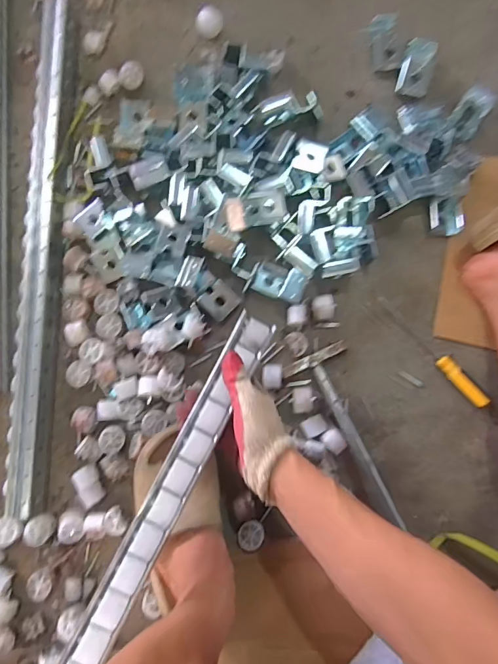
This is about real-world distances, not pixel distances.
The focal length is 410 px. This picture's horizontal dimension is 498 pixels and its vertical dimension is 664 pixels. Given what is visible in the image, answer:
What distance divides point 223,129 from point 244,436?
0.511 metres

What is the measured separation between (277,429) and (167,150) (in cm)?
47.1

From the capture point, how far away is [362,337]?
0.629 metres

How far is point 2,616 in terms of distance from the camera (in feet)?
1.877

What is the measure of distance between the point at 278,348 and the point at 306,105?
1.264ft

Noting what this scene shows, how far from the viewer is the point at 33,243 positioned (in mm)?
627

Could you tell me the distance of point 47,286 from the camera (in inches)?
24.42

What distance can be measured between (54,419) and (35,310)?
0.542 feet

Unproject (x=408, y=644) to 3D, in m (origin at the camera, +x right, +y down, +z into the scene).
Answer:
(0.124, 0.243, 0.322)

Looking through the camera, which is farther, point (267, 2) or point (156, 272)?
point (267, 2)

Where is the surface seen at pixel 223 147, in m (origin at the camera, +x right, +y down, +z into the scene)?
(-0.040, -0.284, 0.639)

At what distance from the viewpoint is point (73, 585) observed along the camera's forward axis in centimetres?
58.4

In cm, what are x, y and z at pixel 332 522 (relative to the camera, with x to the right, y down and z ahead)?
(7.4, 17.0, 36.9)

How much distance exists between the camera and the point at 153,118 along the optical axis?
2.175 feet

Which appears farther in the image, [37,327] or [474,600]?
[37,327]

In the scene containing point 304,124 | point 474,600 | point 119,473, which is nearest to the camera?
point 474,600

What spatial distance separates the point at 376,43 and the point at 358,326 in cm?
47.6

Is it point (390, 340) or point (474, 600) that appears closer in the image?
point (474, 600)

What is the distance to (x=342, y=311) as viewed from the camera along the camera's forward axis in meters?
0.642

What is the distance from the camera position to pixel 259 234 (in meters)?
0.664

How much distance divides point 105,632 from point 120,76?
769 millimetres

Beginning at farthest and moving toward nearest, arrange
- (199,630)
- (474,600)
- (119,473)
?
(119,473), (199,630), (474,600)

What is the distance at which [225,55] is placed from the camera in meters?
0.669
